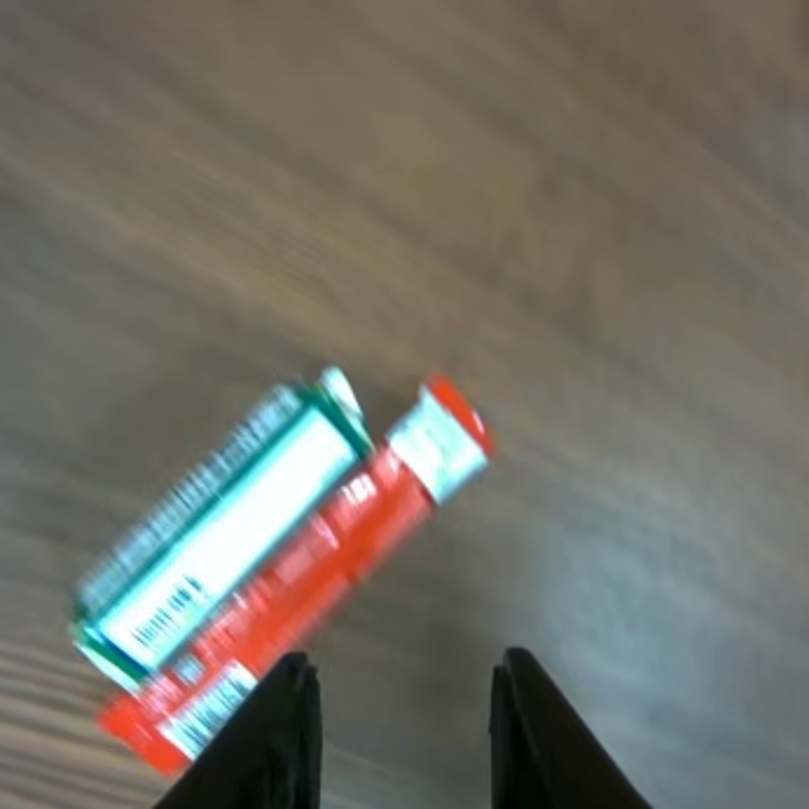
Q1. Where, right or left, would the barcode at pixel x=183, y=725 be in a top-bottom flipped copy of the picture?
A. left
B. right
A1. A

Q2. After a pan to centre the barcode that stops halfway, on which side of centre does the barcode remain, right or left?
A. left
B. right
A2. A

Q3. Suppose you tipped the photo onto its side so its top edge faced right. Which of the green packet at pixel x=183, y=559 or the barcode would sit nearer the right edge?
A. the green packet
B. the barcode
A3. A

